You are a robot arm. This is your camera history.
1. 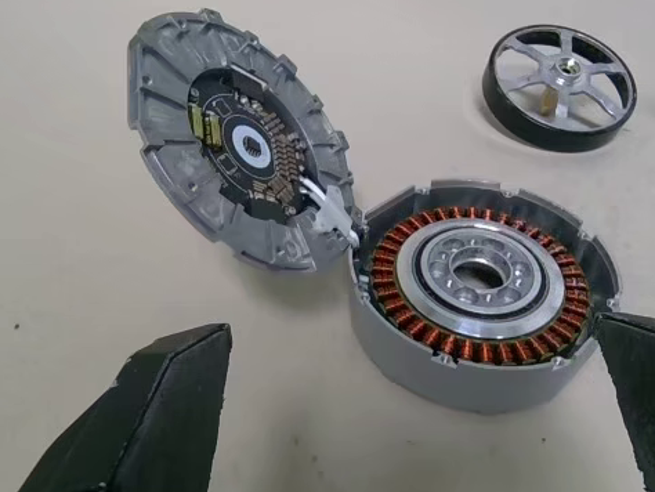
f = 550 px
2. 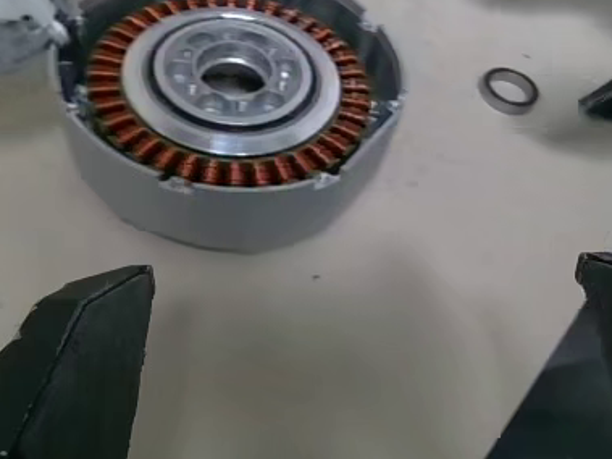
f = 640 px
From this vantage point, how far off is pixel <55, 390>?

about 0.067 metres

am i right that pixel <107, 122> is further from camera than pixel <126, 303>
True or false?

true

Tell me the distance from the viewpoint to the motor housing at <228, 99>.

about 0.153 metres

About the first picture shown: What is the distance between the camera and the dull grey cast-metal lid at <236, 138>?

about 0.158 metres

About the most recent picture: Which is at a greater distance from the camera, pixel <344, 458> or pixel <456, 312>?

pixel <456, 312>

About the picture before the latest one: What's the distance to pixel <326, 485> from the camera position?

about 0.148 metres

